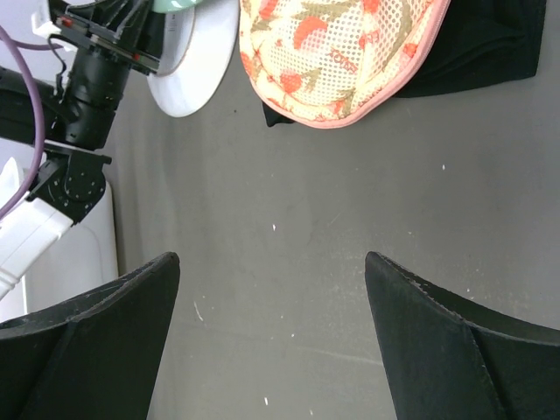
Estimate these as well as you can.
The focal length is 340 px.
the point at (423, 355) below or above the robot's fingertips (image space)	below
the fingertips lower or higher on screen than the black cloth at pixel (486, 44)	lower
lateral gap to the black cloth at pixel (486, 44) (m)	0.121 to the right
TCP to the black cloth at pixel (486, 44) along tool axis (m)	0.116
